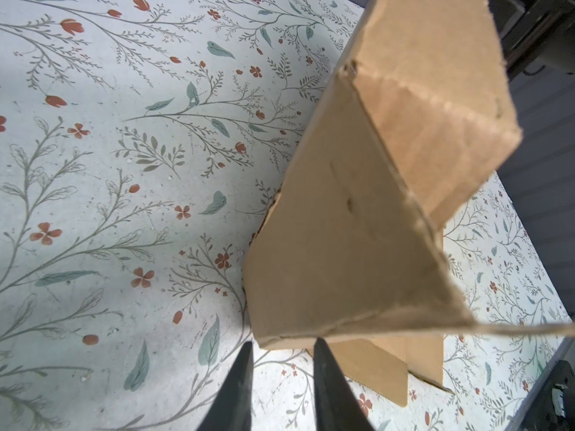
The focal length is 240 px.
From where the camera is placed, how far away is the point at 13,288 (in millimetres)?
137

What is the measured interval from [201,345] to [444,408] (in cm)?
27.4

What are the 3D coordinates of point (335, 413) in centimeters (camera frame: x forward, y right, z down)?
(6.2, 1.2, 4.7)

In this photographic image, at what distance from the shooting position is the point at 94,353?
0.144 m

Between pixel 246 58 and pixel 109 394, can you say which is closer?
pixel 109 394

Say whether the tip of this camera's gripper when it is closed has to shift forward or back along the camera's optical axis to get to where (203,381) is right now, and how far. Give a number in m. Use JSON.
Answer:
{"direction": "forward", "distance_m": 0.073}

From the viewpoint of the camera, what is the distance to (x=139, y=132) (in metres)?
0.201

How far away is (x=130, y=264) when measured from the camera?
16.8 cm

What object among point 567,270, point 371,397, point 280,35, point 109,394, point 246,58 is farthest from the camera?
point 567,270

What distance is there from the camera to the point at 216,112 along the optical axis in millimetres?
246

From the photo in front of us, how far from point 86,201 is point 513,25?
0.298 meters

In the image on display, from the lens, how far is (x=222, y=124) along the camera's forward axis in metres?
0.245

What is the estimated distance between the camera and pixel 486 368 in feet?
1.061

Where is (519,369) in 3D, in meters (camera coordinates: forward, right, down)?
(0.361, 0.341, 0.212)

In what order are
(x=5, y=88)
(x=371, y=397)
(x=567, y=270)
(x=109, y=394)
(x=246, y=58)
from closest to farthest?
(x=109, y=394), (x=5, y=88), (x=371, y=397), (x=246, y=58), (x=567, y=270)

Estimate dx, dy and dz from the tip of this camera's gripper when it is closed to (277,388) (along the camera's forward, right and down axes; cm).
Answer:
(9.5, -0.6, 7.5)

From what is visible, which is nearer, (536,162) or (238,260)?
(238,260)

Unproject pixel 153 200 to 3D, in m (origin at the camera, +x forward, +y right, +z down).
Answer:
(0.189, -0.106, -0.011)

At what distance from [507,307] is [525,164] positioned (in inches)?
15.57

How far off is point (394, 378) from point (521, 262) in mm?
447

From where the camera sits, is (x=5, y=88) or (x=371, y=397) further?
(x=371, y=397)

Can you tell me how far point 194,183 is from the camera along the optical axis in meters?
0.210

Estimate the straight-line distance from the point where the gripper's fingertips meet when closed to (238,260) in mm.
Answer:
120

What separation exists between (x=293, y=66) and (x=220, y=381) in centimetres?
34.8

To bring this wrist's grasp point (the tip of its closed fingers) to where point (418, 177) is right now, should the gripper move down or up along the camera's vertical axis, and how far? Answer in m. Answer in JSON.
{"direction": "up", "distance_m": 0.061}

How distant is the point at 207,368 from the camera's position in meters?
0.170

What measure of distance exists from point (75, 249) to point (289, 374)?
177 mm
